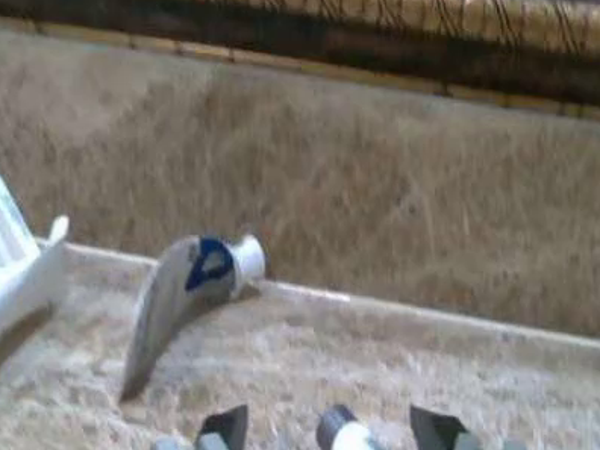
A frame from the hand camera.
> What distance separates pixel (576,100) from the camera?
It's about 340 mm away.
> What's the depth to pixel (588,240)?
It's roughly 355 mm from the lens.
> Next, the distance between pixel (8,9) and pixel (453,168).
Somewhere around 339 mm.
> What depth does the camera see pixel (453,168) at?
Roughly 357 mm.
> how far away is pixel (8,9) from the camera in this shot
Looks like 376 mm.
> From where this photo was taken, how far away is pixel (255,287)?
Roughly 385 mm.
> Say which is nearer to the lens: pixel (262,156) or pixel (376,394).
Pixel (376,394), I think.
> Using depth, how far is pixel (588,240) from pixel (576,100)?
That's roughly 76 mm.
